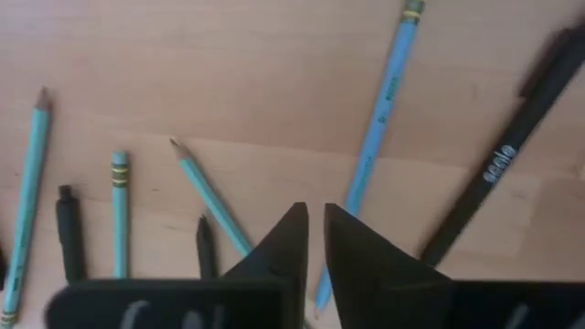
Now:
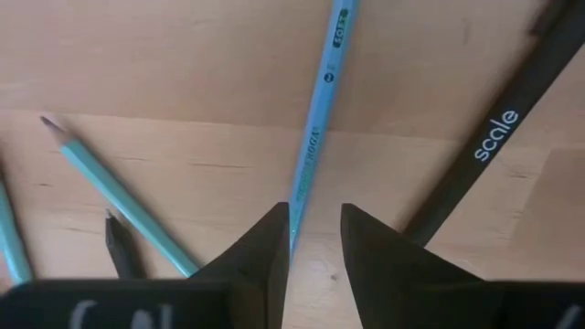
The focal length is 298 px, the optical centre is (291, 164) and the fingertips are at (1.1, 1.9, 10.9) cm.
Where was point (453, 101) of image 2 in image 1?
[467, 140]
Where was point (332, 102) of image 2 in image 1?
[382, 137]
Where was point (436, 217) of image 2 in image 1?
[456, 226]
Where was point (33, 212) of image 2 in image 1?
[141, 212]
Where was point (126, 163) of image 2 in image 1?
[222, 175]
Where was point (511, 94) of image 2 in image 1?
[508, 135]
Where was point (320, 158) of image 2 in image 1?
[370, 178]
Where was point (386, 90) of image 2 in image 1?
[420, 130]
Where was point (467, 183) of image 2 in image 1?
[479, 198]
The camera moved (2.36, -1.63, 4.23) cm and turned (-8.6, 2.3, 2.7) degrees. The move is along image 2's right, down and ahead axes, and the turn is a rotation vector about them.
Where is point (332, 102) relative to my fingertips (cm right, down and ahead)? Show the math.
Same point in image 1: (382, 137)
Lens distortion: small
Without the rotation = (382, 137) rotated by (8.6, -2.3, -2.7) degrees = (369, 87)
Shift in x = 369 - 332 = 37 px
Pixels from centre = 369 - 291 = 78 px
Depth = (focal length * move right - pixels from centre * move ahead) / shift = (298 * 2.36 - 78 * 4.23) / 37 = (703.28 - 329.94) / 37 = 373.34 / 37 = 10.1 cm
Right of the camera = (x - centre x) * depth / focal length = (332 - 291) * 10.1 / 298 = 1.4 cm
Down from the camera = (y - centre y) * depth / focal length = (102 - 164) * 10.1 / 298 = -2.1 cm
Offset = (right, down, depth) - fingertips = (1.4, -2.1, 10.1) - (1.1, 1.9, 10.9) = (0.3, -4.0, -0.8) cm
Would the fingertips close on that exact spot? no
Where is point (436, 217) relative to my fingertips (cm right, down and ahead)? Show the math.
Same point in image 1: (456, 226)
Lens distortion: small
Without the rotation = (456, 226) rotated by (8.6, -2.3, -2.7) degrees = (440, 172)
Shift in y = 172 - 217 = -45 px
Pixels from centre = 172 - 164 = 8 px
Depth = (focal length * move down - pixels from centre * move ahead) / shift = (298 * (-1.63) - 8 * 4.23) / (-45) = (-485.74 - 33.84) / (-45) = -519.58 / (-45) = 11.5 cm
Right of the camera = (x - centre x) * depth / focal length = (436 - 291) * 11.5 / 298 = 5.6 cm
Down from the camera = (y - centre y) * depth / focal length = (217 - 164) * 11.5 / 298 = 2.0 cm
Offset = (right, down, depth) - fingertips = (5.6, 2.0, 11.5) - (1.1, 1.9, 10.9) = (4.5, 0.1, 0.6) cm
Would the fingertips close on that exact spot? maybe
